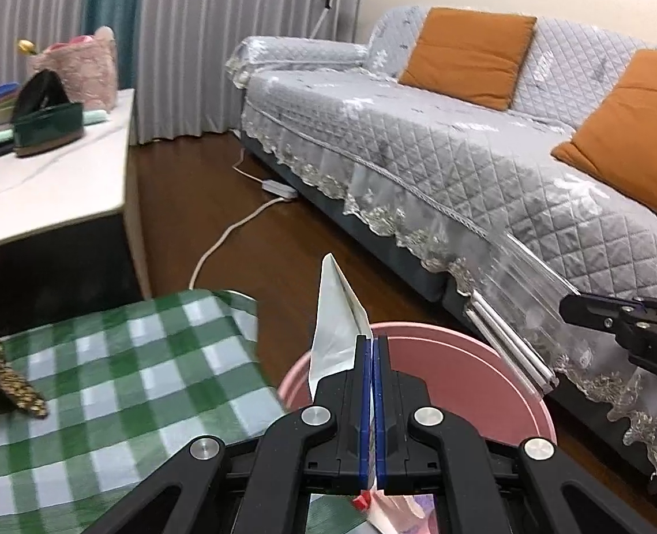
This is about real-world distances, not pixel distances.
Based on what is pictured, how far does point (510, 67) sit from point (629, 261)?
37.77 inches

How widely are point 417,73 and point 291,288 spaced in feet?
3.293

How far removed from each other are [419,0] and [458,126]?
4.588 ft

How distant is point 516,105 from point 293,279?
3.164 feet

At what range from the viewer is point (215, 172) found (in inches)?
58.55

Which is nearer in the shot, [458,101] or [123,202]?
[123,202]

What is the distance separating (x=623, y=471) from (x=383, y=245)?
741mm

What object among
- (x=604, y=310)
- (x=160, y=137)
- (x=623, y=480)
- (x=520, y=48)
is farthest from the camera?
(x=160, y=137)

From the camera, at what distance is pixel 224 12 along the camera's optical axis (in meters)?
1.612

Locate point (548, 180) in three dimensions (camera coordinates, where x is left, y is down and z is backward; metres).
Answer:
(-0.324, -0.129, -0.445)

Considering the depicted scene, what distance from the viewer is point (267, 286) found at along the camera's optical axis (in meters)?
0.860

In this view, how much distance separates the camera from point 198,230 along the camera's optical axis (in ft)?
3.474

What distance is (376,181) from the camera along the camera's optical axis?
784 mm

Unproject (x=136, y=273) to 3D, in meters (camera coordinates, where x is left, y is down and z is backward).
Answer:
(0.190, 0.007, -0.315)

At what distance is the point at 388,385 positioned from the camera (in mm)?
89

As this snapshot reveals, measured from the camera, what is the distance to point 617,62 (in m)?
0.694

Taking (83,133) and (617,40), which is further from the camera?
(617,40)

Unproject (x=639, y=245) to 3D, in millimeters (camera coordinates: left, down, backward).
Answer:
(-404, -25, -332)

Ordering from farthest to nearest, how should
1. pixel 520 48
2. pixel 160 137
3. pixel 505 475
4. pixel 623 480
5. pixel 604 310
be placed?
pixel 160 137, pixel 520 48, pixel 623 480, pixel 604 310, pixel 505 475

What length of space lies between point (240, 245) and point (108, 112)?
52.5cm

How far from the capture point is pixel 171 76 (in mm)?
1700

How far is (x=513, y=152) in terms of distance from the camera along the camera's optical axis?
509 mm

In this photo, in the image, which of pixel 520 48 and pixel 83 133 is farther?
pixel 520 48
